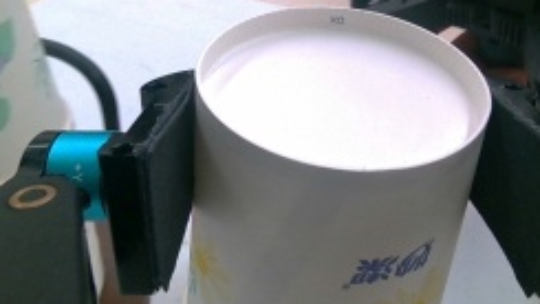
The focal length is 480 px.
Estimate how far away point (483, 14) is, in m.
0.223
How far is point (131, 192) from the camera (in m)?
0.074
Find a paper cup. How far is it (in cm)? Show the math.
Position in the image: (342, 106)
Edge pixels: (197, 183), (466, 198)
Span in pixels = √((466 − 197)² + (198 − 183)²) = 269 px
True span ≈ 4.9 cm
Distance = focal length × true span ÷ span in pixels = 480 × 4.9 ÷ 269 = 8.7 cm
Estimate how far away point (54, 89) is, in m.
0.176
